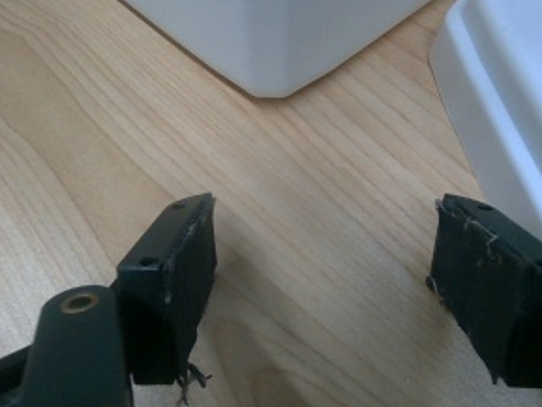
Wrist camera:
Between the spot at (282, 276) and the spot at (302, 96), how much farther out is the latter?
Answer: Depth difference is 32 millimeters.
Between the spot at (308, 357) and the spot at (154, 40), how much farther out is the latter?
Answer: Depth difference is 61 millimeters.
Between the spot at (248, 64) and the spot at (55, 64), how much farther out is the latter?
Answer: Depth difference is 33 millimeters.
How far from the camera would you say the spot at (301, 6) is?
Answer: I'd say 104 millimeters.
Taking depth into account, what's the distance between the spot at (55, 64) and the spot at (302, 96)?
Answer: Looks like 92 millimeters.
